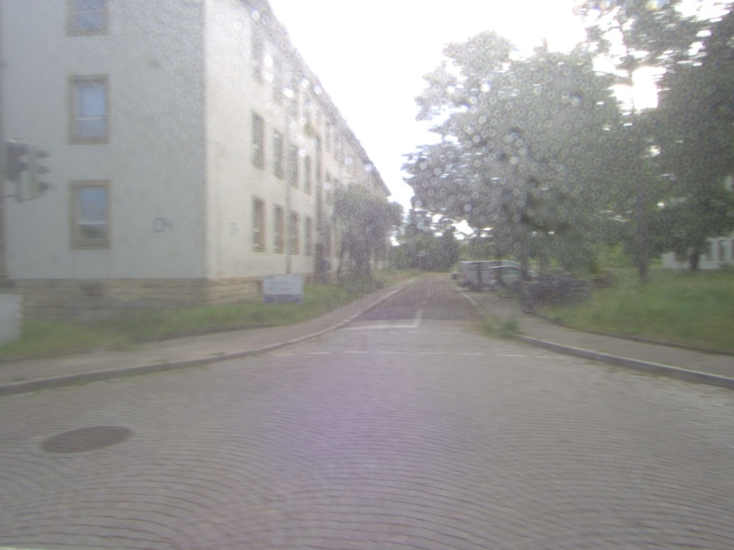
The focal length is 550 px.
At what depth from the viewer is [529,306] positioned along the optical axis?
16628mm

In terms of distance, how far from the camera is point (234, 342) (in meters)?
11.5

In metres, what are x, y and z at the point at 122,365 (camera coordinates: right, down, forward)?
(-3.86, 1.37, 8.69)

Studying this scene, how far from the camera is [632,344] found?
10.4m

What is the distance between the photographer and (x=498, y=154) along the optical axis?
897 inches

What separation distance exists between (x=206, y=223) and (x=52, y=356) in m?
9.56

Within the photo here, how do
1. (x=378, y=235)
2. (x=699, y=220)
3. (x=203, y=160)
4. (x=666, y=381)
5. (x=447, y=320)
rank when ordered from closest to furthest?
1. (x=666, y=381)
2. (x=447, y=320)
3. (x=203, y=160)
4. (x=378, y=235)
5. (x=699, y=220)

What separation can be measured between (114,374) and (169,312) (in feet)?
27.4

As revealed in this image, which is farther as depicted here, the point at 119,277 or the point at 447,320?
the point at 119,277

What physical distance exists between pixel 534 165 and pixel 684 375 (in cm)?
1621

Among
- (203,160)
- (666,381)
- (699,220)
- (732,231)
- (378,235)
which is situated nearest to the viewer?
(666,381)

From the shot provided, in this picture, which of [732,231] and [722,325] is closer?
[722,325]

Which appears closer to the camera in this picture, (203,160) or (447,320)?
(447,320)

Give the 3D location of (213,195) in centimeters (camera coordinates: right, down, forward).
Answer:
(-523, -264, 1876)

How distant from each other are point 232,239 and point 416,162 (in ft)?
32.2

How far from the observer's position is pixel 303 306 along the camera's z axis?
682 inches

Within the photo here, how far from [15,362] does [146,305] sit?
9.88 metres

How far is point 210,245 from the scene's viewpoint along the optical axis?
60.6 feet

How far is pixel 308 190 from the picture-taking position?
31.7m

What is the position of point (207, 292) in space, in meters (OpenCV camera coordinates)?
(-5.34, 0.56, 18.33)

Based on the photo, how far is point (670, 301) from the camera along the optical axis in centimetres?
1357

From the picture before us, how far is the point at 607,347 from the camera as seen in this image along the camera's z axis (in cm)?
1005

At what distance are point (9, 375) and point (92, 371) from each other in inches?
42.8
